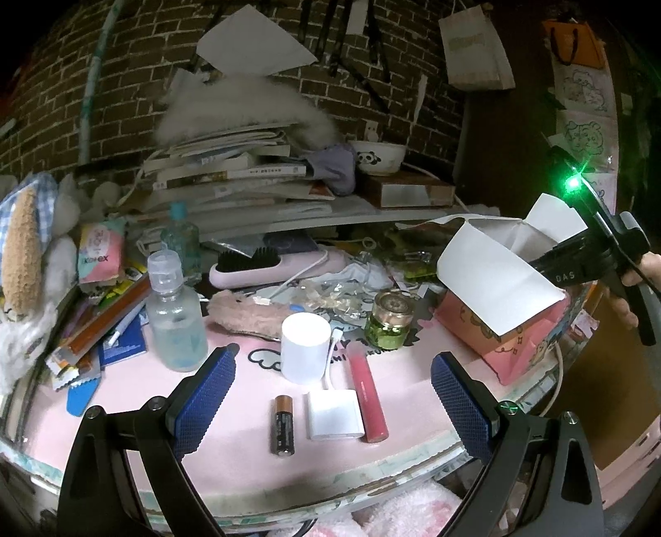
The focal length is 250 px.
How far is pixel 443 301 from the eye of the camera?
12.37 inches

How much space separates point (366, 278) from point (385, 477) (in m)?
0.275

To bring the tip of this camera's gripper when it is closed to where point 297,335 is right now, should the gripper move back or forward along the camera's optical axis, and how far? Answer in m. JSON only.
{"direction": "forward", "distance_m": 0.060}

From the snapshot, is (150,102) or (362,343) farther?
(150,102)

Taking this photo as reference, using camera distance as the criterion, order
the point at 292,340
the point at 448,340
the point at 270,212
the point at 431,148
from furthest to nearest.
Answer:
the point at 431,148 → the point at 270,212 → the point at 448,340 → the point at 292,340

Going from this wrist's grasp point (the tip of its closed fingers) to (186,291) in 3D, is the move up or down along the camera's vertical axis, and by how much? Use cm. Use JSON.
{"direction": "up", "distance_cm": 2.7}

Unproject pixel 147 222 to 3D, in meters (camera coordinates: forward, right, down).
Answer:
(0.302, -0.274, -0.090)

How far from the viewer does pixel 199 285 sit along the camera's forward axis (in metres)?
0.299

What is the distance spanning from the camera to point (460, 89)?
0.570 meters

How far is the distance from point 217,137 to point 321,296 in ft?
0.965

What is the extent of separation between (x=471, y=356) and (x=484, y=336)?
29 mm

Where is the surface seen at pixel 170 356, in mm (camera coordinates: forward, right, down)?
(174, -133, 61)

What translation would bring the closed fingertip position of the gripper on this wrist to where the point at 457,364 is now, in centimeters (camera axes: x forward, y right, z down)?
(-3.9, 5.2, -0.1)

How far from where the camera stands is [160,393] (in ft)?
0.542

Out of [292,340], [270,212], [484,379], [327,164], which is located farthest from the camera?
[327,164]

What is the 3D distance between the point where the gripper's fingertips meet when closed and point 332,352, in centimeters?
11.5

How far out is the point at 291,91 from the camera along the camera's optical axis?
422 mm

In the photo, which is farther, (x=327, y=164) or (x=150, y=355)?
(x=327, y=164)

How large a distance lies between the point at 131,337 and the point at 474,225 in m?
0.406

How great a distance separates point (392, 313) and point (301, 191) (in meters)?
0.231

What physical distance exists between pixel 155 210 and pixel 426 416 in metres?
0.435

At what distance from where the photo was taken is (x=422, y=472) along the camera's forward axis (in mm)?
146

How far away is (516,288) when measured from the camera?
0.174 metres

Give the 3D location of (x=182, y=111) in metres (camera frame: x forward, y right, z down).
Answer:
(0.324, -0.268, -0.308)

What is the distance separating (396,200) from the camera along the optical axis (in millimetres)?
407

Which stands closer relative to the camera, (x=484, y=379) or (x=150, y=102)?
(x=484, y=379)

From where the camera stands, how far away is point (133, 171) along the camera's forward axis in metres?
0.472
